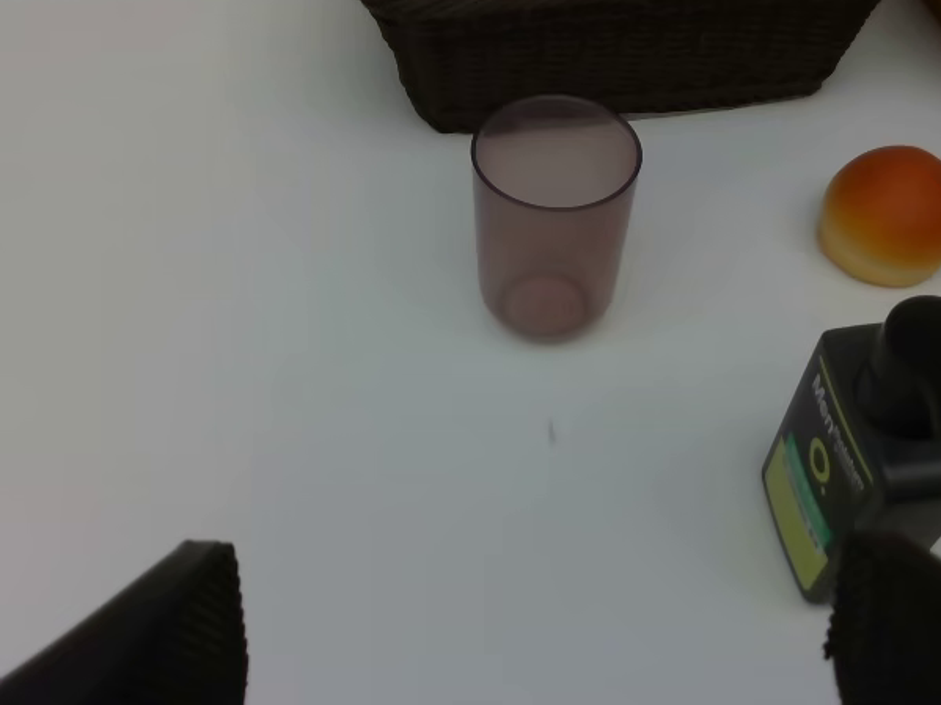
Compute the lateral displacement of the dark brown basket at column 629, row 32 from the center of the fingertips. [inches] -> 2 inches right
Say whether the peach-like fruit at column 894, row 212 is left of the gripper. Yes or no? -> no
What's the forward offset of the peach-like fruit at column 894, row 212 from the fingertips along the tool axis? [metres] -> 0.31 metres
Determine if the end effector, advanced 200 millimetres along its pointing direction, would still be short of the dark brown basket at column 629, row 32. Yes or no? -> yes
